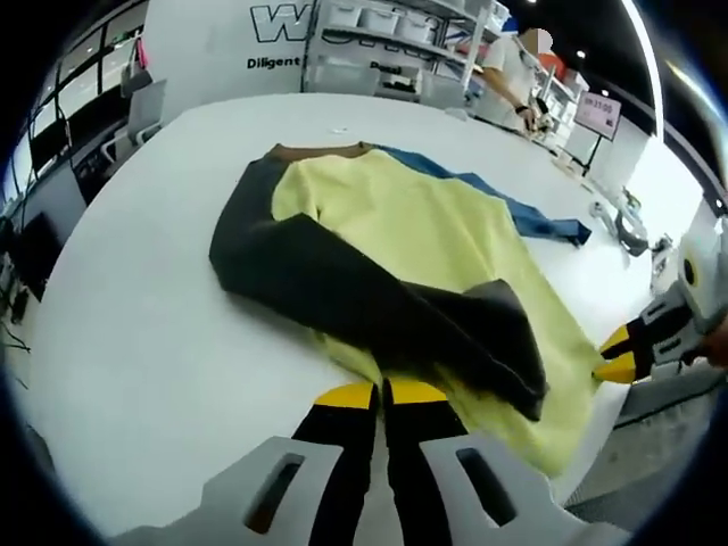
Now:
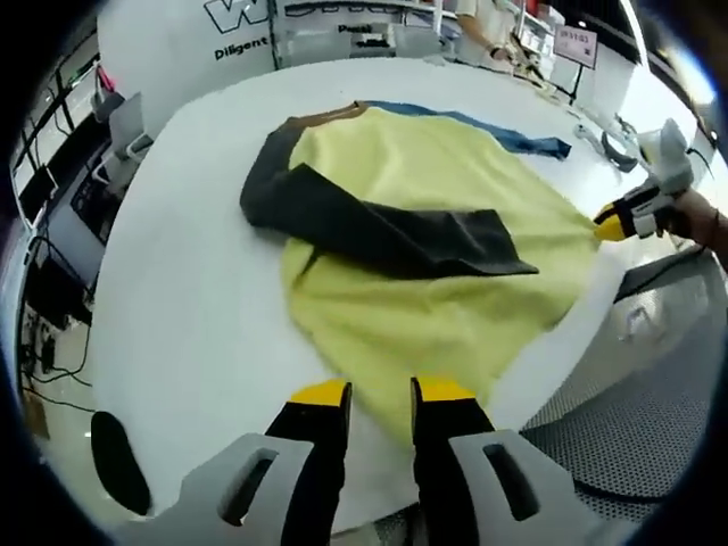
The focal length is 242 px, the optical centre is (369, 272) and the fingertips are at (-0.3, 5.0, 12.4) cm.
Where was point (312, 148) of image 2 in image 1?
[296, 187]
